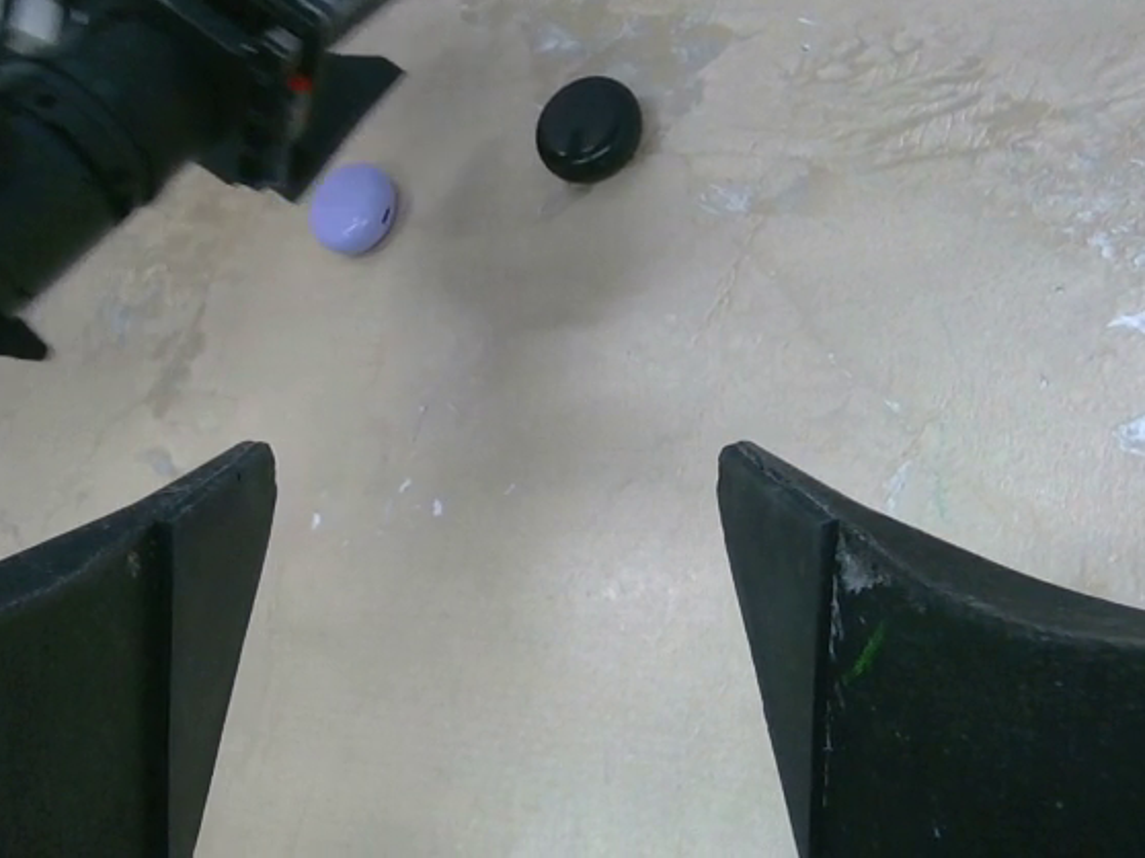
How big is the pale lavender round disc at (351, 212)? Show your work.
Actual size ≈ 4.6 cm
Endpoints: (351, 167), (351, 255)
Size in pixels = 255 - 167 = 88 px
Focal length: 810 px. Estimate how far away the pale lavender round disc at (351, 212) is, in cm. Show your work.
Depth = focal length * actual size / size in pixels = 810 * 4.6 / 88 = 42.3 cm
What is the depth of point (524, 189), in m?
0.386
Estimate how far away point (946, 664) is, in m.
0.075
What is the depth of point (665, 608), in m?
0.304
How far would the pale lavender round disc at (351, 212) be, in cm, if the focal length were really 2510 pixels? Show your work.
Depth = focal length * actual size / size in pixels = 2510 * 4.6 / 88 = 131.2 cm
